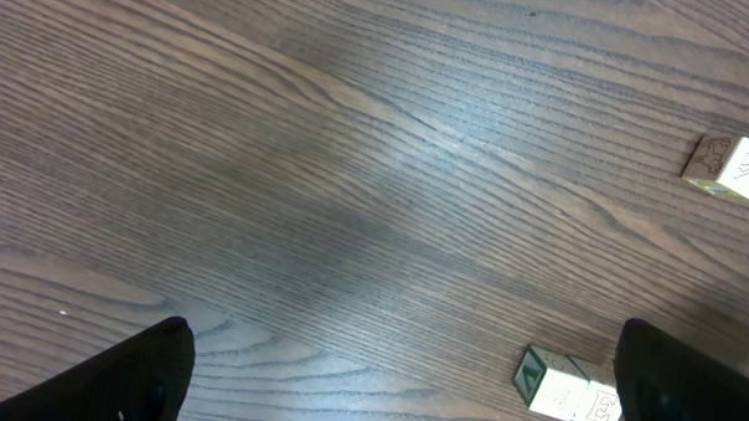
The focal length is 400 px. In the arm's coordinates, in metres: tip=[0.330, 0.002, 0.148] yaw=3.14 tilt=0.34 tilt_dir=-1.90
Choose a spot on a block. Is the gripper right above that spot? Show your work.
Block: pixel (732, 165)
Going straight down, the gripper lands at: (368, 218)
Error right in the picture ≈ 0.213 m
Error up in the picture ≈ 0.034 m
Picture right, in the arm's axes = (cos(yaw), sin(yaw)) = (cos(3.14), sin(3.14)) = (-1.000, 0.002)
Picture up, in the arm's axes = (-sin(yaw), cos(yaw)) = (-0.002, -1.000)
Move = error right × picture right + error up × picture up = 0.213 × (-1.000, 0.002) + 0.034 × (-0.002, -1.000) = (-0.213, -0.034) m
Goal = tip + move = (0.330, 0.002) + (-0.213, -0.034) = (0.117, -0.032) m
Distance to move = √((-0.213)² + (-0.034)²) = 0.216 m
Lined up (within 0.02 m)? 0.216 ≥ 0.02, so no
